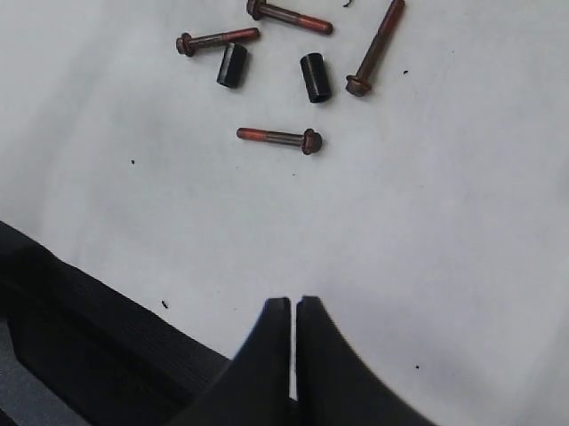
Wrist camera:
Query: How long would a straight line from pixel (x=365, y=268) to pixel (x=505, y=20) be? Answer in m. A rough figure will do.
Result: 0.19 m
Query: Pixel (x=505, y=20) and pixel (x=164, y=189): which is further from the camera?
Result: Pixel (x=164, y=189)
Query: Which is at a greater distance from the camera, pixel (x=398, y=170) or pixel (x=260, y=34)?
Result: Pixel (x=260, y=34)
